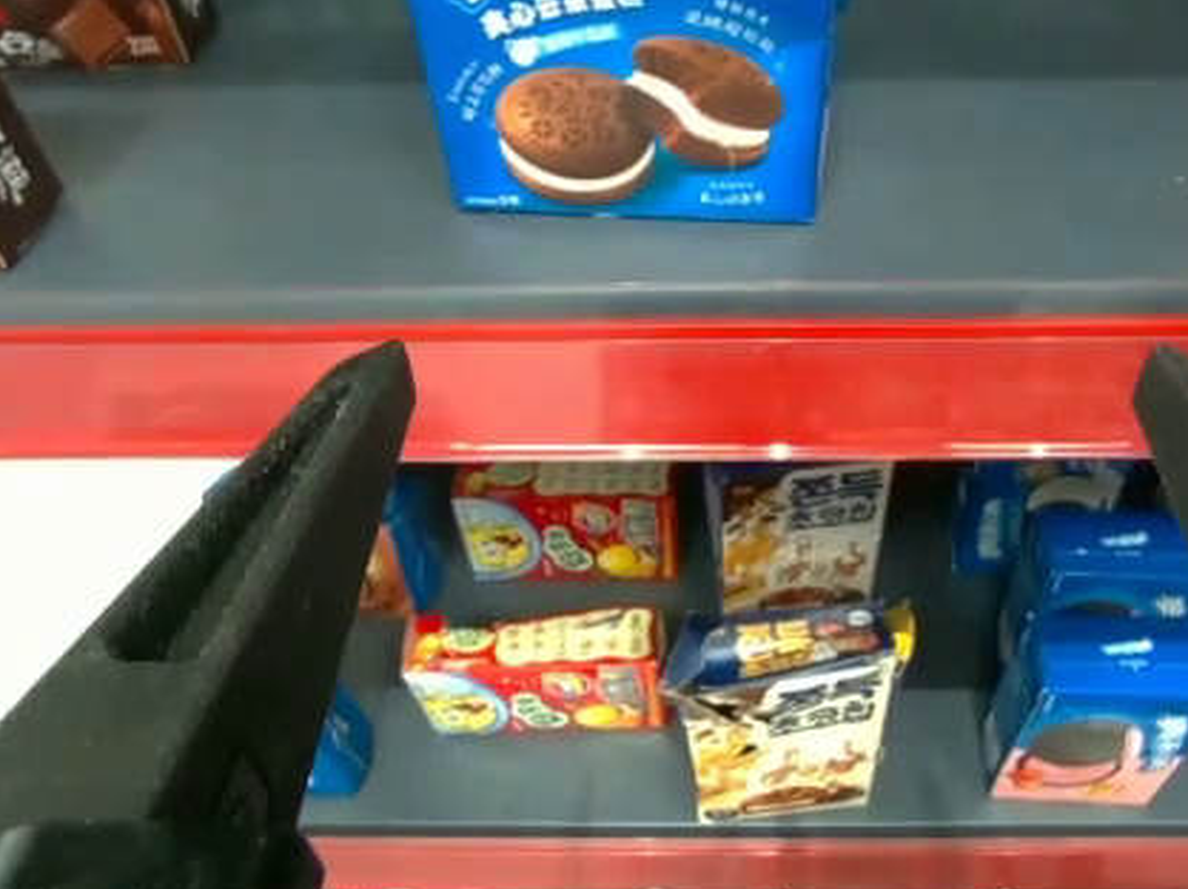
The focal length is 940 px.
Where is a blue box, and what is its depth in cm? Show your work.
Position in the image: (602, 121)
Edges: (425, 62), (830, 62)
Size in the image = 830 - 425 = 405 px
Real size ≈ 10.8 cm
Depth = focal length × real size / size in the image = 940 × 10.8 / 405 = 25.1 cm
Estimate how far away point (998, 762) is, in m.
0.545
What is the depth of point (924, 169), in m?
0.293
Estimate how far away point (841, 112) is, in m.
0.319
